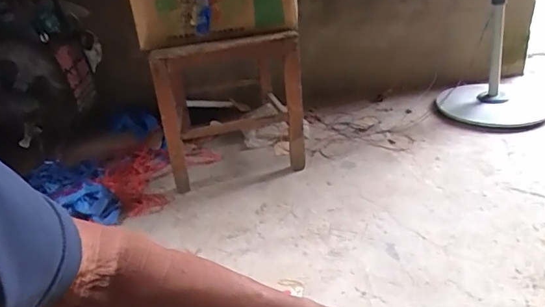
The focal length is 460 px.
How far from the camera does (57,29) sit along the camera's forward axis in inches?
72.45

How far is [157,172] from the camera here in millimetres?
1834

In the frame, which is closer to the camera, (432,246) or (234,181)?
(432,246)

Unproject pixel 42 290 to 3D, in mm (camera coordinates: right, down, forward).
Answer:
(-146, 87, 295)

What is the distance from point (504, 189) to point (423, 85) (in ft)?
4.159

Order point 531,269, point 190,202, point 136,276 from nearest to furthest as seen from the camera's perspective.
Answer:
1. point 136,276
2. point 531,269
3. point 190,202

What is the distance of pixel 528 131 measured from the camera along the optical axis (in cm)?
183.3

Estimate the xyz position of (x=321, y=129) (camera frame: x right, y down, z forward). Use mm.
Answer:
(214, -103, 2019)

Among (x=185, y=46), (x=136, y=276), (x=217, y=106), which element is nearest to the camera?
(x=136, y=276)

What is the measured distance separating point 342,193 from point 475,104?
3.111 feet

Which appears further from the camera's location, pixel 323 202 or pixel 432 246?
pixel 323 202

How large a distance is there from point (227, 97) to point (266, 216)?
103.1 cm

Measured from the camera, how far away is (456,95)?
6.818ft

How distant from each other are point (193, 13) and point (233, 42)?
0.509ft

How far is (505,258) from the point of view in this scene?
1153mm

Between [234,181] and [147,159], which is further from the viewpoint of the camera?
[147,159]

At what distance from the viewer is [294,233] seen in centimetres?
132.0

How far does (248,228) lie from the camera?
1.367 metres

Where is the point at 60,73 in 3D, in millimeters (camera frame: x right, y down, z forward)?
(-832, -314, 1821)

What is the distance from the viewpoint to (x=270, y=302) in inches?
13.70

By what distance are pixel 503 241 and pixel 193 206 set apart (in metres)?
0.947

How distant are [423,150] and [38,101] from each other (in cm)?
155.3

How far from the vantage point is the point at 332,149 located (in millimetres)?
1853
